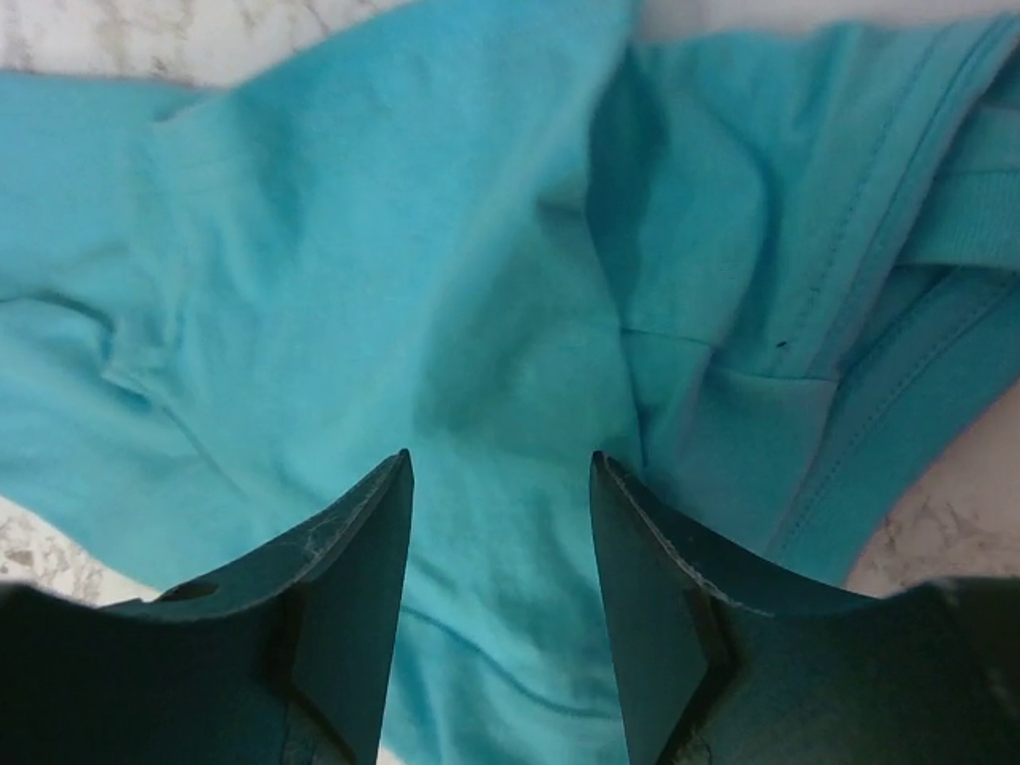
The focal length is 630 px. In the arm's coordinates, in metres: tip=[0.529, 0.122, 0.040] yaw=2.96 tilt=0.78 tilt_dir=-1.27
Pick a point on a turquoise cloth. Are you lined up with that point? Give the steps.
Turquoise cloth: pixel (501, 239)
Spot straight below the gripper: (512, 461)
Error right in the image ≈ 0.002 m
Error up in the image ≈ 0.054 m
Image right, in the arm's axes = (cos(yaw), sin(yaw)) = (cos(2.96), sin(2.96)) = (-0.984, 0.181)
Image up, in the arm's axes = (-sin(yaw), cos(yaw)) = (-0.181, -0.984)
Move = error right · image right + error up · image up = 0.002 · (-0.984, 0.181) + 0.054 · (-0.181, -0.984) = (-0.012, -0.053) m
New position = tip + move = (0.529, 0.122) + (-0.012, -0.053) = (0.517, 0.069) m
Distance to move = √((-0.012)² + (-0.053)²) = 0.054 m
Lined up (within 0.02 m)? 0.054 ≥ 0.02, so no
